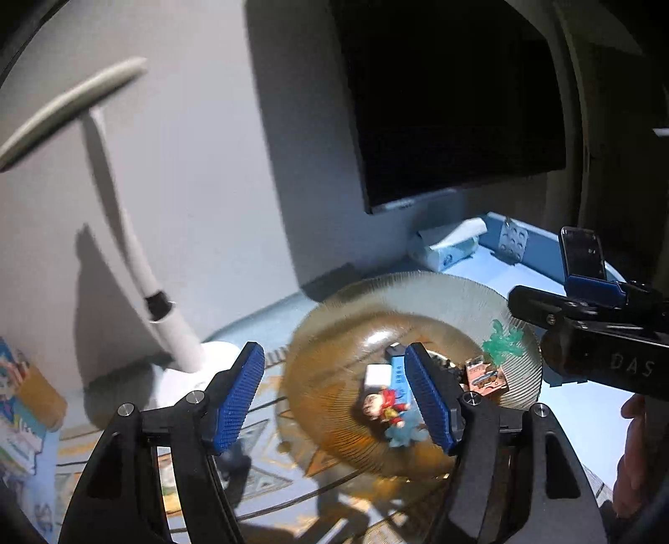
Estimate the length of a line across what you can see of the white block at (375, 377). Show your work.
True size ≈ 2.9 cm
Endpoints: (364, 377), (391, 377)
Apparent size = 391 − 364 = 27 px
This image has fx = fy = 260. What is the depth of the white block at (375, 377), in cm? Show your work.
Distance from the camera = focal length × true size / apparent size = 260 × 2.9 / 27 = 27.9 cm
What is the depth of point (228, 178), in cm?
31.6
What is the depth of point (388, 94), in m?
0.26
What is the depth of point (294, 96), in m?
0.30
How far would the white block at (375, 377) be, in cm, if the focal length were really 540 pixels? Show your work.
Distance from the camera = focal length × true size / apparent size = 540 × 2.9 / 27 = 58.0 cm
